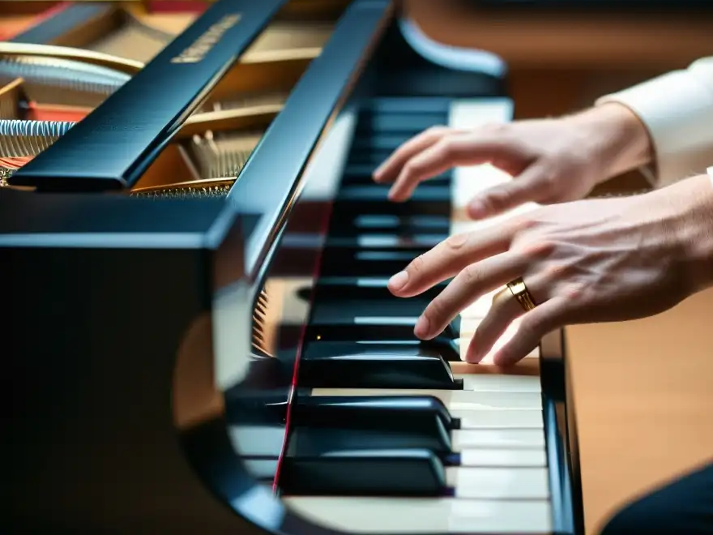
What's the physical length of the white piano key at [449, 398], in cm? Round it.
14
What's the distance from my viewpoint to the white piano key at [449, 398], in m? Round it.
0.92
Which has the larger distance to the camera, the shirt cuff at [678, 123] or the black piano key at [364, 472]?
shirt cuff
